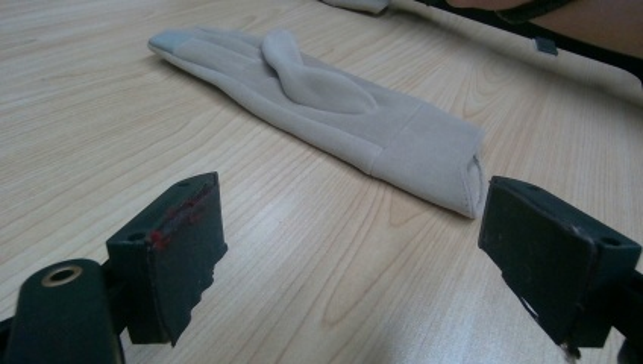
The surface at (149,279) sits 6.3 cm from the camera.
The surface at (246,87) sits 21.4 cm from the camera.
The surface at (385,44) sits 31.8 cm from the camera.
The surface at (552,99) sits 28.2 cm from the camera.
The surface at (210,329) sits 11.5 cm from the camera.
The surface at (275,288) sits 12.8 cm from the camera.
